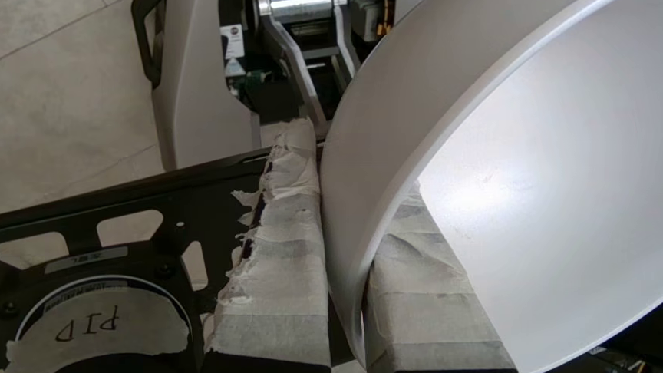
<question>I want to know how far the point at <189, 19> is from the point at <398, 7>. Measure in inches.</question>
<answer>approximately 14.8 in</answer>
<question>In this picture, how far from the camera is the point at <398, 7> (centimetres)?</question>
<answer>approximately 90.7 cm</answer>
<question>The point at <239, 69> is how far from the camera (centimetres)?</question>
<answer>approximately 91.4 cm</answer>
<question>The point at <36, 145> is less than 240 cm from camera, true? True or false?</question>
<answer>true</answer>
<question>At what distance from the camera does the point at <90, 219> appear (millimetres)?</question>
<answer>approximately 240 mm</answer>
